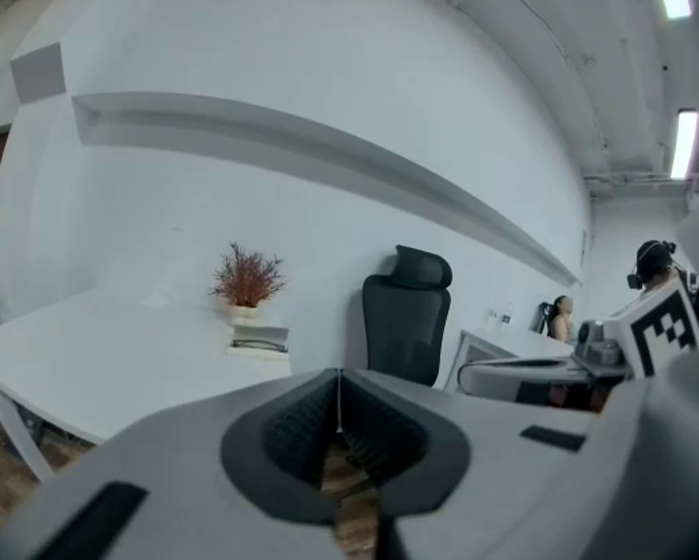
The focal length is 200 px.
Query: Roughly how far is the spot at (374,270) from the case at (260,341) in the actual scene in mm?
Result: Close to 554 millimetres.
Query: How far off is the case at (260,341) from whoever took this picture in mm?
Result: It's about 518 millimetres away.
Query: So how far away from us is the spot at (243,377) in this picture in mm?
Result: Its depth is about 392 millimetres.
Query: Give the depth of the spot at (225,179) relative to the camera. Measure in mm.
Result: The camera is 605 millimetres from the spot at (225,179).
